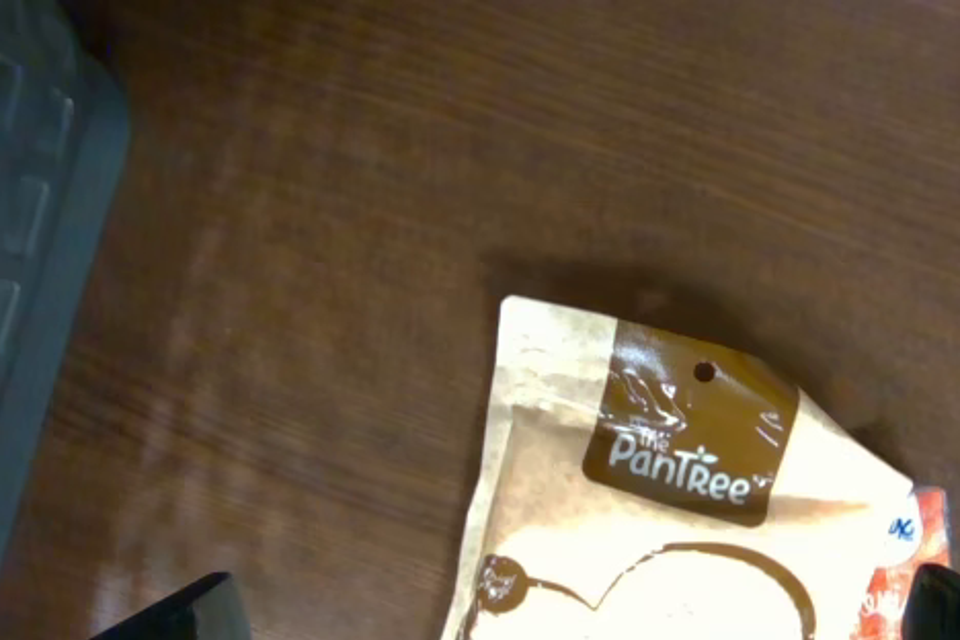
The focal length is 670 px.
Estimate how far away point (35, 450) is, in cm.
27.7
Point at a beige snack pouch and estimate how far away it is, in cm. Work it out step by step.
Position in the image: (682, 509)
Edges: (468, 517), (862, 596)
Span in the image = √((862 − 468)² + (596 − 517)²) = 402 px
Actual span ≈ 15.1 cm
Distance from the camera = focal length × actual span ÷ span in the image = 670 × 15.1 ÷ 402 = 25.2 cm
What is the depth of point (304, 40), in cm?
28.1
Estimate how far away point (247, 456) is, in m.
0.28
